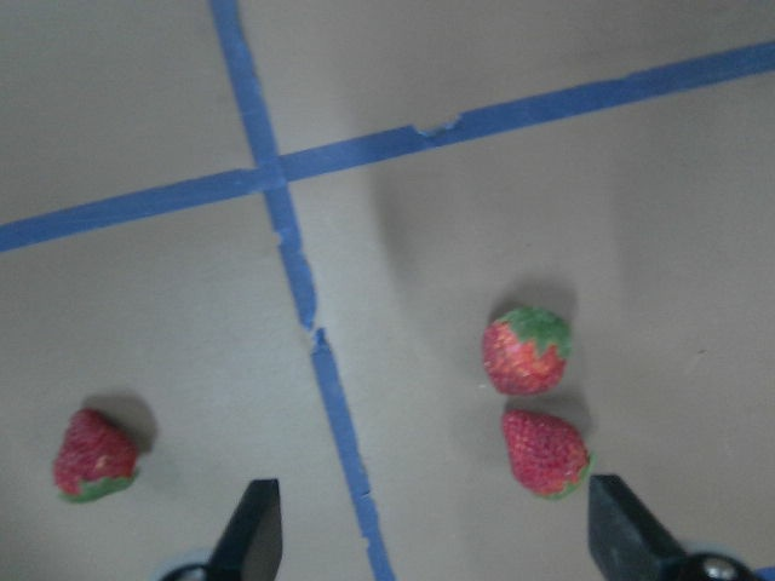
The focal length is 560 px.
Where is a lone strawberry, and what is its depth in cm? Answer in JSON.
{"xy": [95, 458], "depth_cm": 21.9}
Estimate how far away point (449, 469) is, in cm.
24.6
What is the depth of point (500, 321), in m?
0.210
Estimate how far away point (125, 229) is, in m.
0.210
